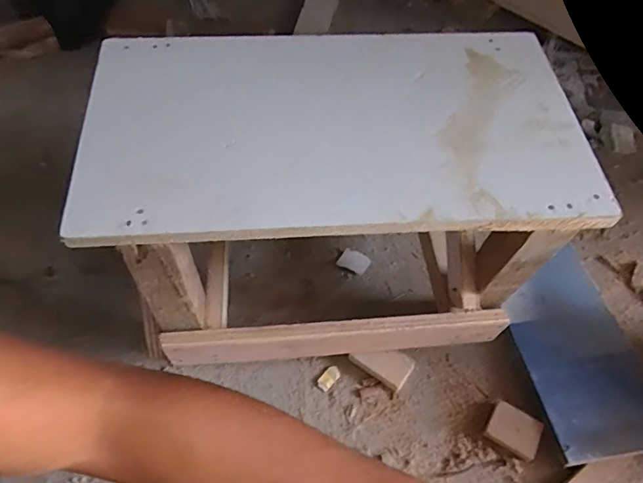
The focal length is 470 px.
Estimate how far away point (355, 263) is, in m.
0.652
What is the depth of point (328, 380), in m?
0.562
